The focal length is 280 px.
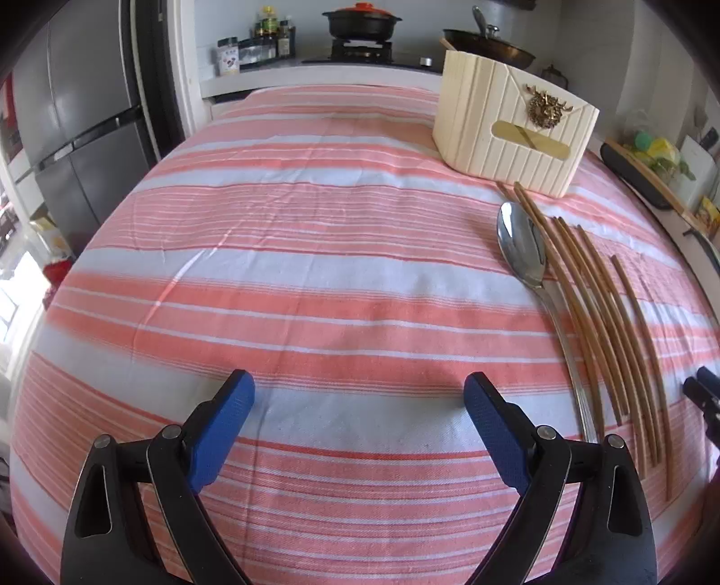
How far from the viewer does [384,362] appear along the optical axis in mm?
124

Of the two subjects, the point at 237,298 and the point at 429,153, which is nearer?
the point at 237,298

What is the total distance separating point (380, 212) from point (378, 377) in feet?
0.392

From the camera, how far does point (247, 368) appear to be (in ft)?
0.384

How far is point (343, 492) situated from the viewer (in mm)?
88

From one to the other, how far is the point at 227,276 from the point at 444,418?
13.7 cm

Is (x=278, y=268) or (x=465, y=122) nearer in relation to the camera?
(x=278, y=268)

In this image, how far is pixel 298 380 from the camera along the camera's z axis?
0.381ft

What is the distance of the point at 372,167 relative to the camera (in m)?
0.233

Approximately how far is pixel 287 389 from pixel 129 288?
0.432 feet

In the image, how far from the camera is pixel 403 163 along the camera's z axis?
0.244 metres

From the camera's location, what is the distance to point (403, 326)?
0.136 meters

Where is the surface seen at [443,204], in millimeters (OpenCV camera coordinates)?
(68, -74, 205)

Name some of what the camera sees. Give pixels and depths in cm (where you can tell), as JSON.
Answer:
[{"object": "cream ribbed utensil box", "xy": [509, 131], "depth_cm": 20.0}, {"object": "steel spoon", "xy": [524, 248], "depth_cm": 16.3}, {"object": "grey fridge", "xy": [77, 117]}]

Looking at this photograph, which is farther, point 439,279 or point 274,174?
point 274,174

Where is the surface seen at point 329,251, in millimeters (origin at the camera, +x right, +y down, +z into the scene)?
(-17, -28, 164)

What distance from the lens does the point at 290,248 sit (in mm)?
164

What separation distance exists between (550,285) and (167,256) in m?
0.265
